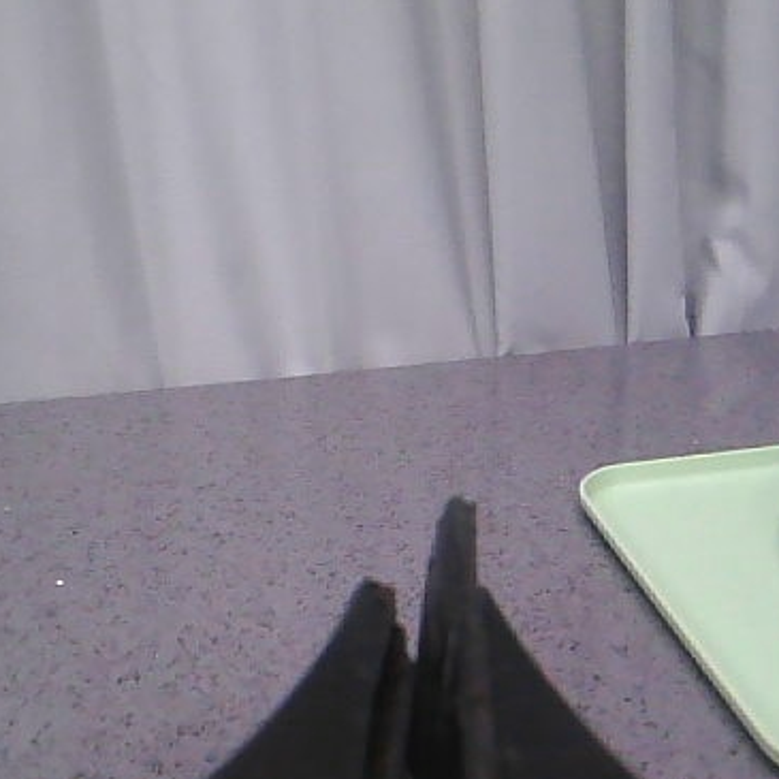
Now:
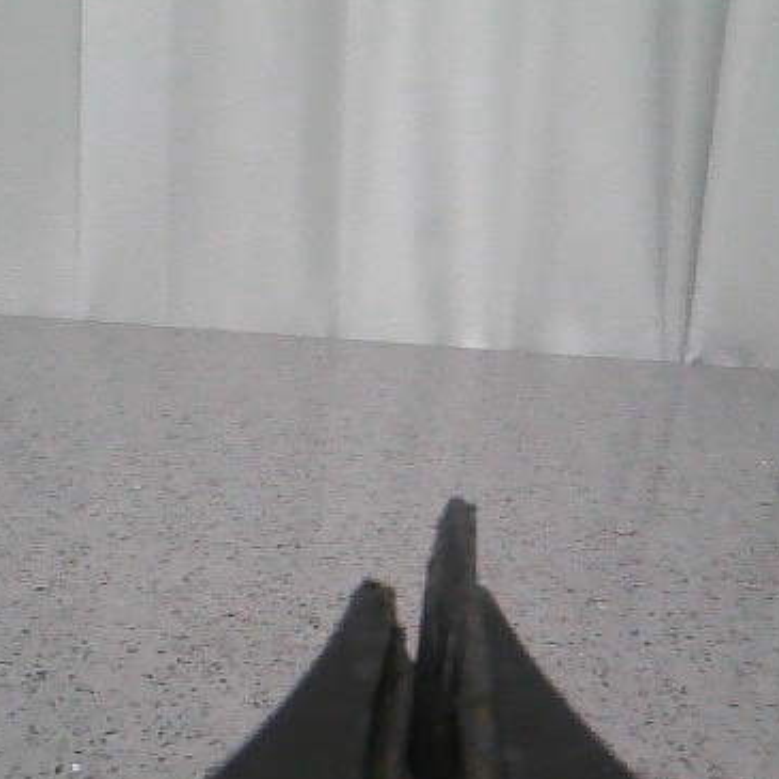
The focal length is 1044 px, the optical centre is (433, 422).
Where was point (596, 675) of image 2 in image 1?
hidden
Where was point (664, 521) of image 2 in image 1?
hidden
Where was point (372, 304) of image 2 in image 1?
[191, 346]
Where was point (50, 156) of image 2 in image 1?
out of view
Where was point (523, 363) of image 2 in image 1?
[346, 384]
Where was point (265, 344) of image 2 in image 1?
[91, 405]
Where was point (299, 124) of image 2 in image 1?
[86, 186]
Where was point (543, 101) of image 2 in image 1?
[323, 132]
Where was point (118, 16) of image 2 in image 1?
out of view
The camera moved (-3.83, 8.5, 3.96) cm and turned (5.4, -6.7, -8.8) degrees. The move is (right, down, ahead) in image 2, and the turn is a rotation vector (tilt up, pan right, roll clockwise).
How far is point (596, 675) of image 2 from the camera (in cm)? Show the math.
Match in image 1: hidden, so can't triangulate
Depth ≈ 33.4 cm
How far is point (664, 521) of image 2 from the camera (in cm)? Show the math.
Match in image 1: hidden, so can't triangulate
Depth ≈ 46.6 cm
